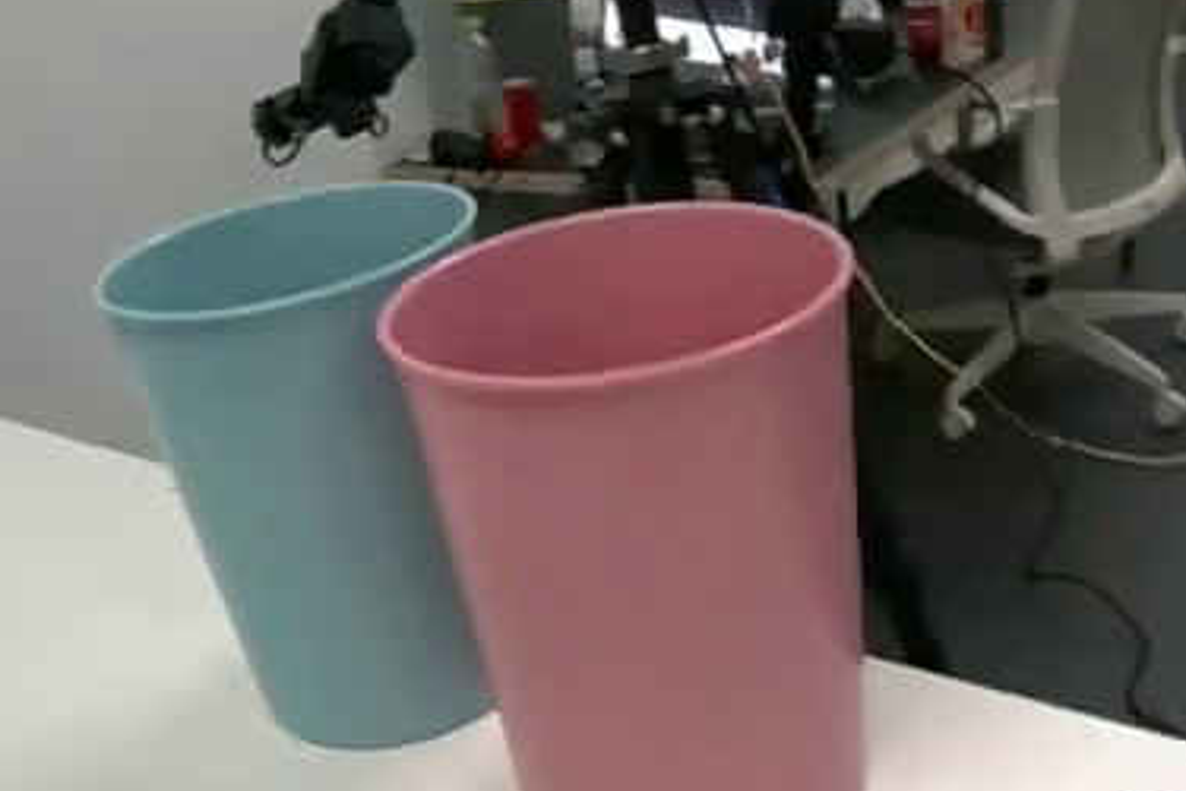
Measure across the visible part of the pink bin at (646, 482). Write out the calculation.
Real size ≈ 14.3 cm
Edge pixels: (454, 553), (855, 540)
Apparent size = √((855 - 454)² + (553 - 540)²) = 401 px
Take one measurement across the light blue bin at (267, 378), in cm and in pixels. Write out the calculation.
Real size ≈ 25.8 cm
Edge pixels: (284, 196), (301, 734)
Apparent size = √((301 - 284)² + (734 - 196)²) = 538 px
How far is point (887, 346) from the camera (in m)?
2.90
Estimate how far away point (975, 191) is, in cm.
229.5
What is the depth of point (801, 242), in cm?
45.3
